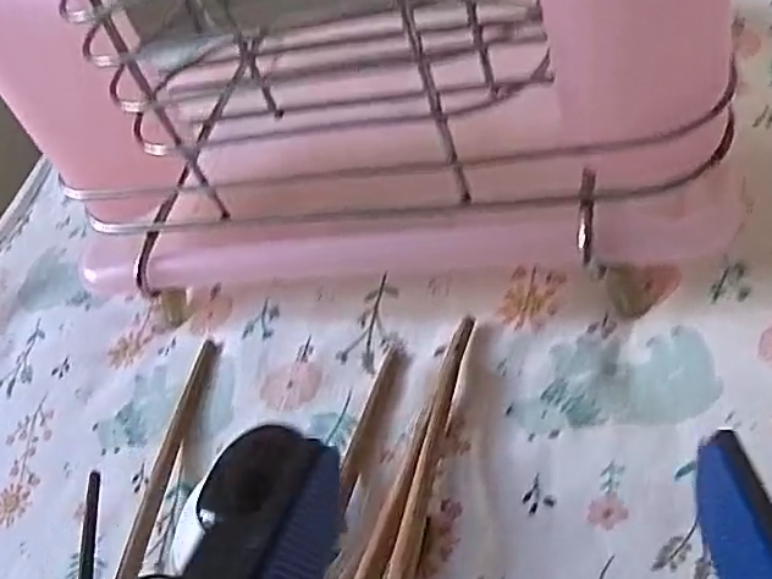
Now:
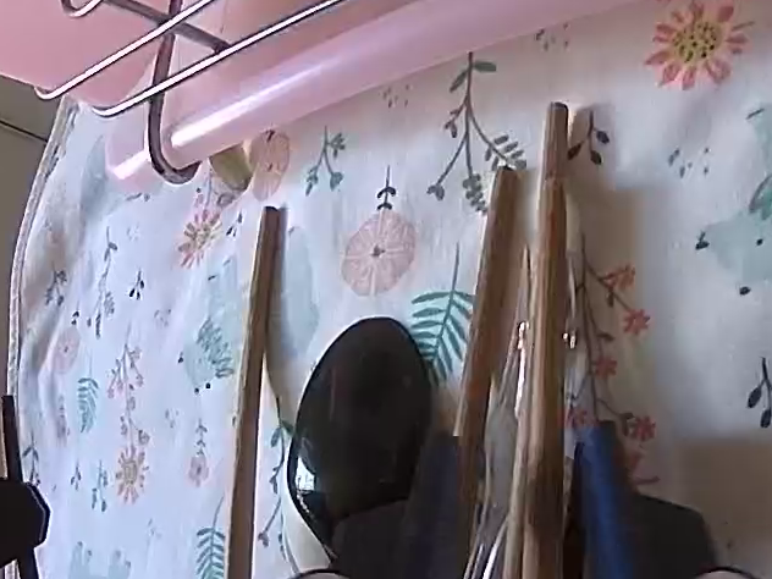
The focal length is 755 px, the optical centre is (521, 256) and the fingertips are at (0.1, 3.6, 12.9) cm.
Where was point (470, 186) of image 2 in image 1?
[367, 358]
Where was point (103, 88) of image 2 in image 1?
[111, 209]
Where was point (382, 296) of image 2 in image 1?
[288, 412]
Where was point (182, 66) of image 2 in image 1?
[182, 218]
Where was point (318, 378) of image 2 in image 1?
[225, 457]
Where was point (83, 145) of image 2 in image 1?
[34, 248]
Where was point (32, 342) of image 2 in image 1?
out of view
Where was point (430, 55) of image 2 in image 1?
[358, 267]
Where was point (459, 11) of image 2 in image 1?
[389, 246]
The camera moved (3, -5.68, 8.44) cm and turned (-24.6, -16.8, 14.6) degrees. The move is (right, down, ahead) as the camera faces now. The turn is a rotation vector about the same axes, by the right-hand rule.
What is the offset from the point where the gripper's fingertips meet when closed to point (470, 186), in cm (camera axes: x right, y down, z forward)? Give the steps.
Match in image 1: (367, 358)
Lens distortion: small
With the camera's turn undone = (367, 358) rotated by (24.6, 16.8, -14.6) degrees = (579, 36)
Parallax in y = 36 - 186 = -150 px
Pixels from centre = 36 - 256 = -220 px
Depth = (focal length * move down - pixels from centre * move ahead) / parallax = (755 * (-5.68) - (-220) * 8.44) / (-150) = (-4288.4 - (-1856.8)) / (-150) = -2431.6 / (-150) = 16.2 cm
Right of the camera = (x - centre x) * depth / focal length = (470 - 521) * 16.2 / 755 = -1.1 cm
Down from the camera = (y - centre y) * depth / focal length = (186 - 256) * 16.2 / 755 = -1.5 cm
Offset = (right, down, depth) - fingertips = (-1.1, -1.5, 16.2) - (0.1, 3.6, 12.9) = (-1.2, -5.1, 3.3) cm
Between the fingers? no
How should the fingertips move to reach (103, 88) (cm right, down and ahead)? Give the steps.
Match in image 1: (111, 209)
Lens distortion: significant, but it mostly cancels in the depth
With the camera's turn undone = (111, 209) rotated by (24.6, 16.8, -14.6) degrees = (301, -38)
Parallax in x = 301 - 103 = 198 px
Pixels from centre = 301 - 521 = -220 px
Depth = (focal length * move right - pixels from centre * move ahead) / parallax = (755 * 3 - (-220) * 8.44) / 198 = (2265 - (-1856.8)) / 198 = 4121.8 / 198 = 20.8 cm
Right of the camera: about -13.2 cm
Down from the camera: about -5.3 cm
Offset = (right, down, depth) - fingertips = (-13.2, -5.3, 20.8) - (0.1, 3.6, 12.9) = (-13.3, -8.9, 7.9) cm
Between the fingers? no
